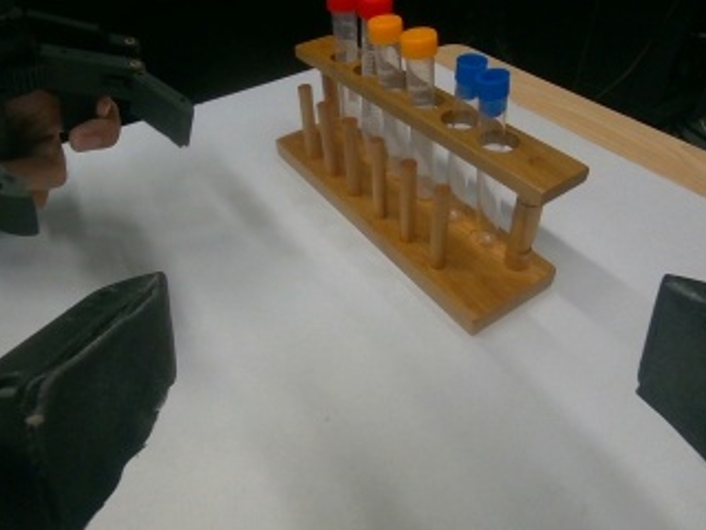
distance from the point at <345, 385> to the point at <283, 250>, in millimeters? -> 116 millimeters
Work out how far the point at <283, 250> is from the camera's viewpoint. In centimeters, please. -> 33.2 centimeters
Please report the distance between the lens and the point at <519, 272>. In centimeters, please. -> 28.4 centimeters
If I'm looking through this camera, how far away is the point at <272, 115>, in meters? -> 0.471 meters
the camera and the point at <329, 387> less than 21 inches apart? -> yes
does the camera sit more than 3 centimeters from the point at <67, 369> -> yes
